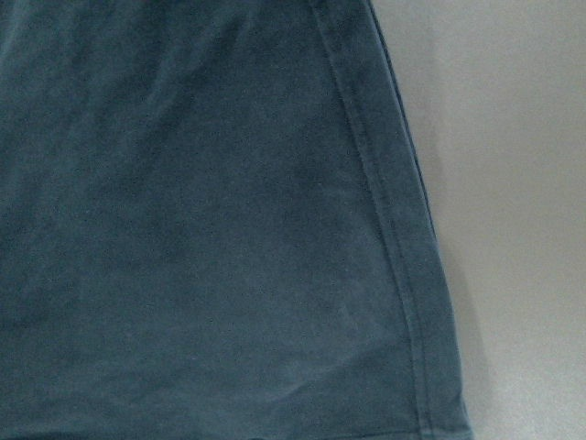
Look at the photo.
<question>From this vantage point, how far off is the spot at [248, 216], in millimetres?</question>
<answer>200 mm</answer>
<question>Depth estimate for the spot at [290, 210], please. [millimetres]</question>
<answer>195 mm</answer>
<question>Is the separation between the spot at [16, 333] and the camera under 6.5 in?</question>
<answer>no</answer>
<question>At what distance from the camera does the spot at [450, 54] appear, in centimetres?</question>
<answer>17.9 cm</answer>
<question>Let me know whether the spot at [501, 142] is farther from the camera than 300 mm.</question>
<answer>no</answer>
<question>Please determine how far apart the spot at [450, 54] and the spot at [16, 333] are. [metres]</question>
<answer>0.264 m</answer>
